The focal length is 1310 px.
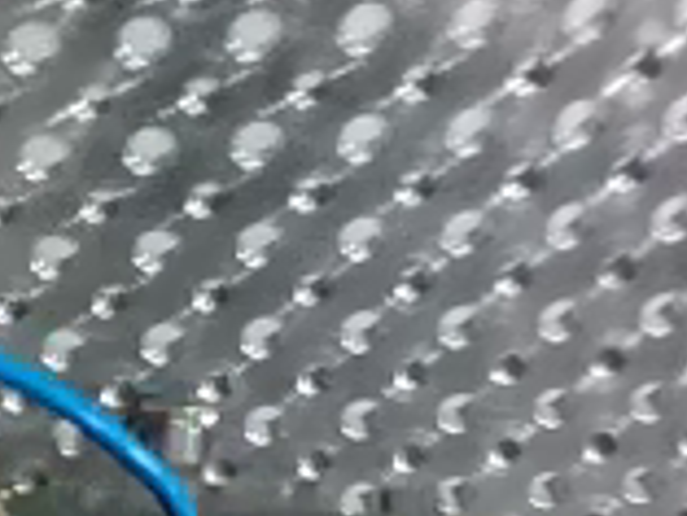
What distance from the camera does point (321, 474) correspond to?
0.903ft

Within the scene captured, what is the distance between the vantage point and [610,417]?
27.7cm

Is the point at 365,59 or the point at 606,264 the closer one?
the point at 365,59

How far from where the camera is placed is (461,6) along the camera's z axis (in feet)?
0.794

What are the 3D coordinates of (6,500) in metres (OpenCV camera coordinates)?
(-0.071, 0.051, 0.269)

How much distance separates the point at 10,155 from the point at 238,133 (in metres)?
0.042

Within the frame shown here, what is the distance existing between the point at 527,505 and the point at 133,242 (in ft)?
0.336

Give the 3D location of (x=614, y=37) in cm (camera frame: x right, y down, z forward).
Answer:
(4.8, -3.9, 24.7)

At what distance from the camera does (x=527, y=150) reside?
0.254 m

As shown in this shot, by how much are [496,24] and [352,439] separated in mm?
88

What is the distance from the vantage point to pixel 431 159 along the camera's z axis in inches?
9.92

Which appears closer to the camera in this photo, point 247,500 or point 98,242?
point 98,242

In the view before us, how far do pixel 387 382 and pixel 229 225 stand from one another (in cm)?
4.7

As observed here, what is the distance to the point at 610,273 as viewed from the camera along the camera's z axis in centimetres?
26.5

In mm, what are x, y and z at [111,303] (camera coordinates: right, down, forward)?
(-45, 9, 256)

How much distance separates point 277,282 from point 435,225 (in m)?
0.032

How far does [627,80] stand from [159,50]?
85 mm

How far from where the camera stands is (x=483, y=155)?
25.3 cm

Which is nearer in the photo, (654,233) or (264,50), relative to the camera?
(264,50)

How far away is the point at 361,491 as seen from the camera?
10.96 inches

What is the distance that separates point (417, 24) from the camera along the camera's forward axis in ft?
0.795
